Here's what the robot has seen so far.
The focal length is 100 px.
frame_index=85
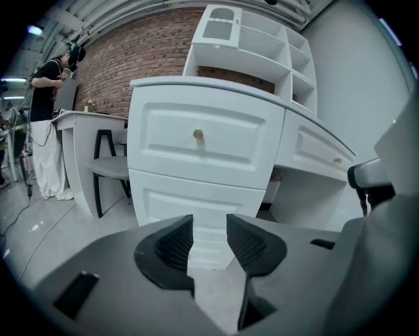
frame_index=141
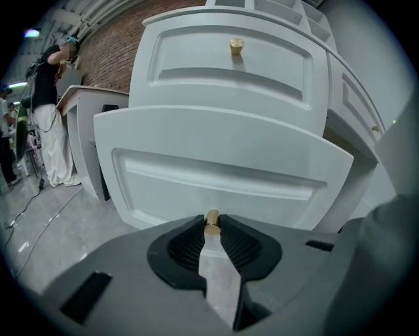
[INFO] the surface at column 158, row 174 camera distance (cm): 12
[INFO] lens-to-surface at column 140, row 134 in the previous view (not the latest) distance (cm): 21
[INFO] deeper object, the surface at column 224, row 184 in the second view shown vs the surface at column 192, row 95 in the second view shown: surface at column 192, row 95 in the second view shown
